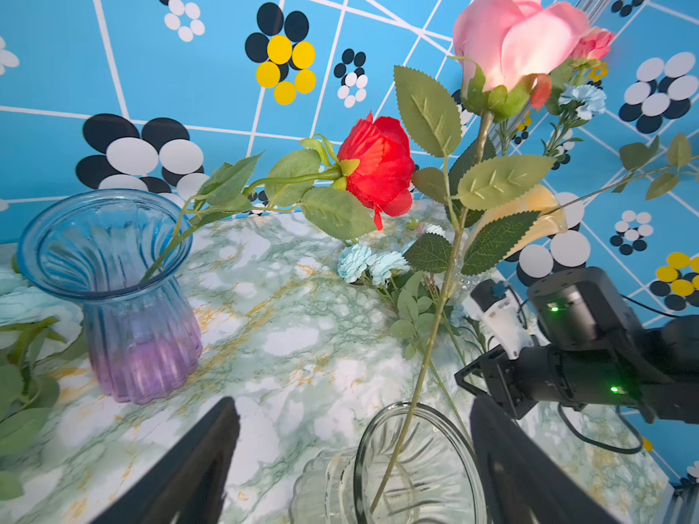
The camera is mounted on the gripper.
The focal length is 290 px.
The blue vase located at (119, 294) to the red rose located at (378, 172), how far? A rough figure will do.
The direct distance between the blue vase located at (119, 294) and the red rose located at (378, 172) works out to 20 centimetres.
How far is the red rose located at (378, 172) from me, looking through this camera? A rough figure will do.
The depth at the red rose located at (378, 172) is 22 centimetres.
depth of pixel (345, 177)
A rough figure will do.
The depth at pixel (345, 177) is 22 centimetres.
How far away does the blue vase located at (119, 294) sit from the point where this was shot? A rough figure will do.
In camera coordinates, the blue vase located at (119, 294) has a depth of 20 centimetres.
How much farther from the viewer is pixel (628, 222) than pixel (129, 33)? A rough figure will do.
Depth-wise, pixel (628, 222) exceeds pixel (129, 33) by 29 centimetres.
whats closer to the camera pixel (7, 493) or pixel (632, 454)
The nearer to the camera, of pixel (7, 493) and pixel (632, 454), is pixel (7, 493).
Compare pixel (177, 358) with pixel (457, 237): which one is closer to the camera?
Looking at pixel (177, 358) and pixel (457, 237), the camera sits closer to pixel (457, 237).
